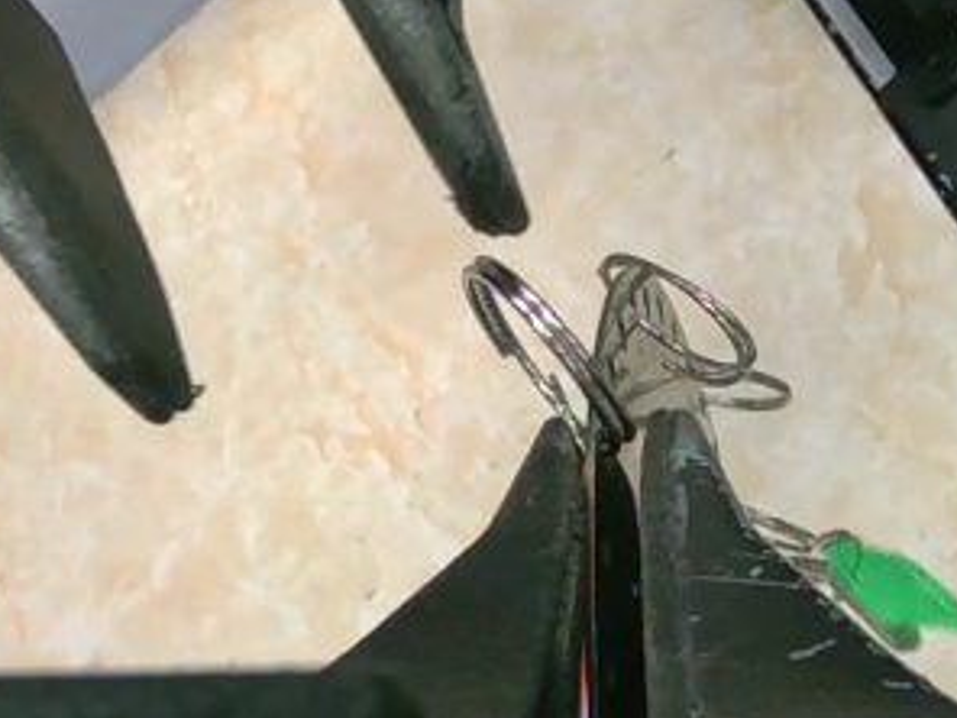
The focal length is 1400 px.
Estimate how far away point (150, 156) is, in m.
0.793
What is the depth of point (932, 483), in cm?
50.9
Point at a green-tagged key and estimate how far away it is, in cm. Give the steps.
Location: (884, 583)
Opposite edges: (837, 535), (931, 629)
Size in the image = √((931 − 837)² + (629 − 535)²) = 133 px
Physical size ≈ 4.7 cm
Distance from the camera = focal length × physical size ÷ size in the image = 1400 × 4.7 ÷ 133 = 49.5 cm
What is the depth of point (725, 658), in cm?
8.2
